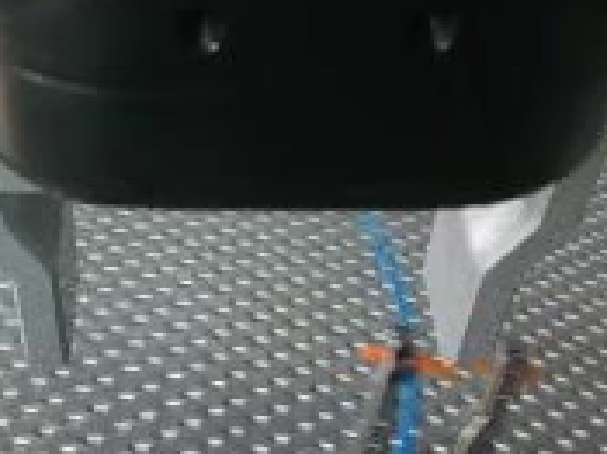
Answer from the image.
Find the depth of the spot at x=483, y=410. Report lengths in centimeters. 24.9 centimeters
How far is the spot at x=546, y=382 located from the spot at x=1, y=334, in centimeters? 26.6 centimeters
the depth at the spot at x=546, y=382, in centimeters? 53.3 centimeters
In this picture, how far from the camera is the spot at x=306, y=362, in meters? 0.505 meters
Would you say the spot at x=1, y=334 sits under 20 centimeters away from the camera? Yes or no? no
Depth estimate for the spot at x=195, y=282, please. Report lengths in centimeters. 54.5 centimeters
